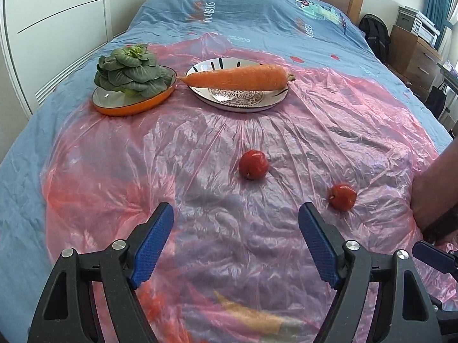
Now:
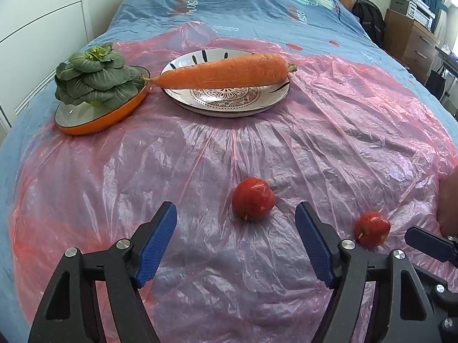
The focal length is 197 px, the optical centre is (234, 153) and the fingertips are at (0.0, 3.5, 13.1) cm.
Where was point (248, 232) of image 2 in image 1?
[248, 185]
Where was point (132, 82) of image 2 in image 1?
[162, 79]
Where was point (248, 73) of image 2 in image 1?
[256, 80]
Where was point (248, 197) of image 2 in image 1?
[250, 161]
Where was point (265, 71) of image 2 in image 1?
[269, 79]
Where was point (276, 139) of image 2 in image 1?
[273, 128]
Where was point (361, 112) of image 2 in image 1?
[345, 115]
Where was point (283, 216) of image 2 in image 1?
[274, 179]
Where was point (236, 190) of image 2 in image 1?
[242, 158]
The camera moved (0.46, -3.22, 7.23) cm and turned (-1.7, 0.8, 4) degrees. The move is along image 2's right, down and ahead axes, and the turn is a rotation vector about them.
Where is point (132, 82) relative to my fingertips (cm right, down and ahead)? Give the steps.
Match in image 1: (162, 79)
Lens distortion: too large to triangulate
Depth by eye ≈ 24.9 cm
Right of the camera ≈ -15.1 cm
Down from the camera ≈ -10.5 cm
Offset = (right, down, depth) - fingertips = (-15.1, -10.5, 24.9) - (0.0, 3.5, 13.1) = (-15.1, -14.0, 11.8) cm
Would the fingertips close on that exact spot? no
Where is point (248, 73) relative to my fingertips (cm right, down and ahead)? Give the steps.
Match in image 1: (256, 80)
Lens distortion: small
Without the rotation = (256, 80) rotated by (1.7, -0.8, -4) degrees = (248, 72)
Disparity in y = 72 - 73 = -1 px, too small to triangulate
Depth by eye ≈ 24.3 cm
Right of the camera ≈ 1.9 cm
Down from the camera ≈ -10.5 cm
Offset = (right, down, depth) - fingertips = (1.9, -10.5, 24.3) - (0.0, 3.5, 13.1) = (1.9, -14.0, 11.2) cm
Would the fingertips close on that exact spot? no
